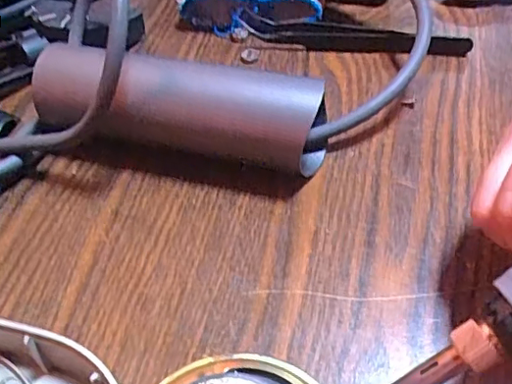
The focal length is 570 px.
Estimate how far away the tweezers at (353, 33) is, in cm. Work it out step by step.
Edge pixels: (236, 26), (468, 53)
Actual size parallel to the image plane ~ 12.1 cm
Apparent size = sqrt((468 - 236)**2 + (53 - 26)**2) = 234 px
Depth = focal length * actual size / apparent size = 570 * 12.1 / 234 = 29.5 cm
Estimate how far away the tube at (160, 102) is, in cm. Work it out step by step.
Edge pixels: (34, 65), (320, 123)
Actual size parallel to the image plane ~ 12.5 cm
Apparent size = sqrt((320 - 34)**2 + (123 - 65)**2) = 292 px
Depth = focal length * actual size / apparent size = 570 * 12.5 / 292 = 24.4 cm
